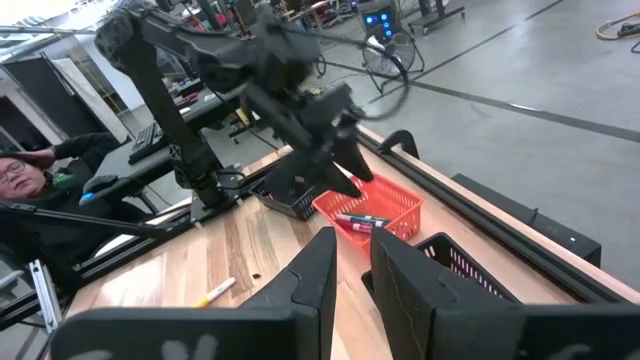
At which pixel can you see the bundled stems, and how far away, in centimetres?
Can't see any bundled stems.
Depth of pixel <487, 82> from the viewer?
Around 269 centimeters.
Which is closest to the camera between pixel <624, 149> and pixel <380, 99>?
Pixel <624, 149>.
